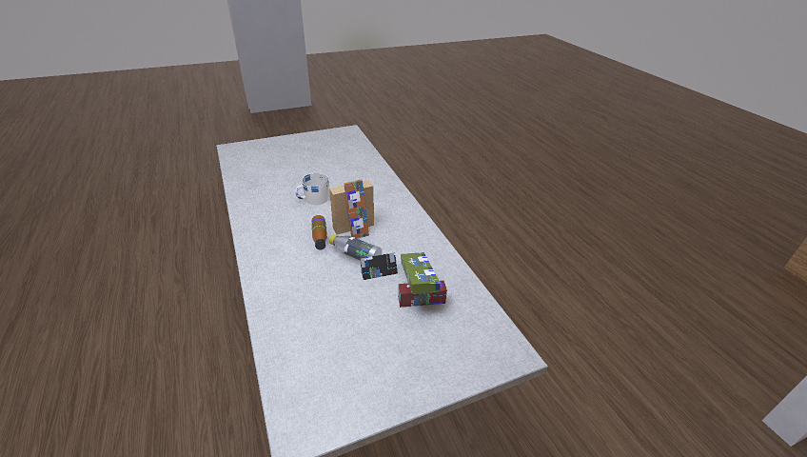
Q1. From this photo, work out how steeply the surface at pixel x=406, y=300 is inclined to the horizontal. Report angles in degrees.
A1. about 90 degrees

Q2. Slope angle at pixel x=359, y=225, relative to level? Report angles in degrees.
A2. about 76 degrees

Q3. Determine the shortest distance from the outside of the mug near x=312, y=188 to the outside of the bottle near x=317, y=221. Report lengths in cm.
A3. about 11.4 cm

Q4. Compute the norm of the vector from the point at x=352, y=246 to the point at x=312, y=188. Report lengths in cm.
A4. about 30.1 cm

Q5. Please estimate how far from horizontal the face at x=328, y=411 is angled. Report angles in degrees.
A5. about 0 degrees

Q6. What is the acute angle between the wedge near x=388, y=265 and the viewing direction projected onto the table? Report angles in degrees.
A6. about 72 degrees

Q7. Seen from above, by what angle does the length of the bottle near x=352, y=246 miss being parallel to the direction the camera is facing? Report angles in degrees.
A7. about 62 degrees

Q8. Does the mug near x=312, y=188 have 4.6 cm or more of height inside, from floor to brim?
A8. yes

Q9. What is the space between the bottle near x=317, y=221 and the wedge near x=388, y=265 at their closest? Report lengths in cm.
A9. about 13.9 cm

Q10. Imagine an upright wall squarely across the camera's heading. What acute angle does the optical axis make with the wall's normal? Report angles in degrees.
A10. about 37 degrees

